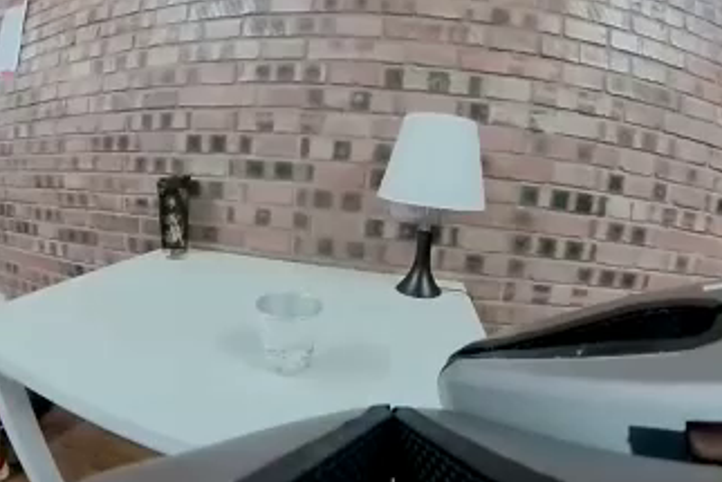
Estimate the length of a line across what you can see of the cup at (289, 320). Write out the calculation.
True size ≈ 9.5 cm
Edges: (289, 292), (289, 373)
Size in pixels = 373 − 292 = 81 px
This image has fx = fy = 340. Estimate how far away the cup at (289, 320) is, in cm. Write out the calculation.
Depth = focal length × true size ÷ size in pixels = 340 × 9.5 ÷ 81 = 39.9 cm
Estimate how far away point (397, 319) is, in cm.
58.9
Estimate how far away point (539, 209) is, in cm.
79.4
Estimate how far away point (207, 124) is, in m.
0.812
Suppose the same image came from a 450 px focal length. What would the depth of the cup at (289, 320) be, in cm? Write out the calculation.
Depth = focal length × true size ÷ size in pixels = 450 × 9.5 ÷ 81 = 52.8 cm
